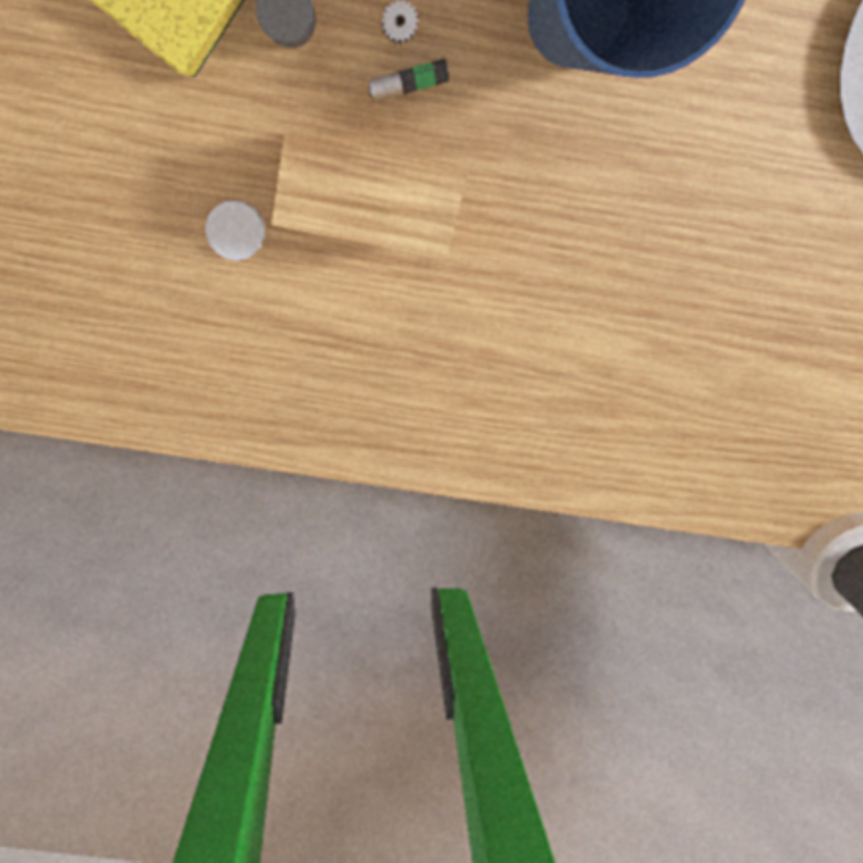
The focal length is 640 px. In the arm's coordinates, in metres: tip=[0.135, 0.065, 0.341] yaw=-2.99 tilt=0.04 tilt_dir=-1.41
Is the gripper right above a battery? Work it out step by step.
Battery: at (408, 80)
Where the gripper would land: (361, 259)
Error right in the picture ~ 0.032 m
Error up in the picture ~ 0.112 m
Picture right, in the arm's axes = (cos(yaw), sin(yaw)) = (cos(-2.99), sin(-2.99)) = (-0.989, -0.151)
Picture up, in the arm's axes = (-sin(yaw), cos(yaw)) = (0.151, -0.989)
Move = error right * picture right + error up * picture up = 0.032 * (-0.989, -0.151) + 0.112 * (0.151, -0.989) = (-0.015, -0.116) m
Target = tip + move = (0.135, 0.065) + (-0.015, -0.116) = (0.120, -0.051) m
Length of the move = sqrt((-0.015)**2 + (-0.116)**2) = 0.117 m
Lined up (within 0.02 m)? 0.117 >= 0.02, so no
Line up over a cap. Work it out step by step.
Cap: at (236, 230)
Where the gripper would land: (361, 259)
Error right in the picture ~ -0.085 m
Error up in the picture ~ 0.024 m
Picture right, in the arm's axes = (cos(yaw), sin(yaw)) = (cos(-2.99), sin(-2.99)) = (-0.989, -0.151)
Picture up, in the arm's axes = (-sin(yaw), cos(yaw)) = (0.151, -0.989)
Move = error right * picture right + error up * picture up = -0.085 * (-0.989, -0.151) + 0.024 * (0.151, -0.989) = (0.088, -0.011) m
Target = tip + move = (0.135, 0.065) + (0.088, -0.011) = (0.223, 0.054) m
Length of the move = sqrt(0.088**2 + (-0.011)**2) = 0.089 m
Lined up to begin with (within 0.02 m)? 0.089 >= 0.02, so no
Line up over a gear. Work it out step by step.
Gear: at (402, 14)
Where the gripper would land: (361, 259)
Error right in the picture ~ 0.029 m
Error up in the picture ~ 0.148 m
Picture right, in the arm's axes = (cos(yaw), sin(yaw)) = (cos(-2.99), sin(-2.99)) = (-0.989, -0.151)
Picture up, in the arm's axes = (-sin(yaw), cos(yaw)) = (0.151, -0.989)
Move = error right * picture right + error up * picture up = 0.029 * (-0.989, -0.151) + 0.148 * (0.151, -0.989) = (-0.006, -0.151) m
Target = tip + move = (0.135, 0.065) + (-0.006, -0.151) = (0.129, -0.086) m
Length of the move = sqrt((-0.006)**2 + (-0.151)**2) = 0.151 m
Lined up to begin with (within 0.02 m)? 0.151 >= 0.02, so no
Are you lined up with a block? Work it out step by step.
Block: at (367, 194)
Where the gripper would land: (361, 259)
Error right in the picture ~ 0.005 m
Error up in the picture ~ 0.051 m
Picture right, in the arm's axes = (cos(yaw), sin(yaw)) = (cos(-2.99), sin(-2.99)) = (-0.989, -0.151)
Picture up, in the arm's axes = (-sin(yaw), cos(yaw)) = (0.151, -0.989)
Move = error right * picture right + error up * picture up = 0.005 * (-0.989, -0.151) + 0.051 * (0.151, -0.989) = (0.003, -0.051) m
Target = tip + move = (0.135, 0.065) + (0.003, -0.051) = (0.138, 0.014) m
Length of the move = sqrt(0.003**2 + (-0.051)**2) = 0.051 m
Lined up (within 0.02 m)? 0.051 >= 0.02, so no
